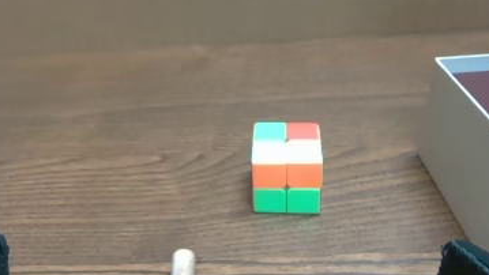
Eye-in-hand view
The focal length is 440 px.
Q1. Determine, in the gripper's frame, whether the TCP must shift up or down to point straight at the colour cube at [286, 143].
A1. down

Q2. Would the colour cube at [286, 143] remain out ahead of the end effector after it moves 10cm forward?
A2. yes

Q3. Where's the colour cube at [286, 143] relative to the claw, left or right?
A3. right

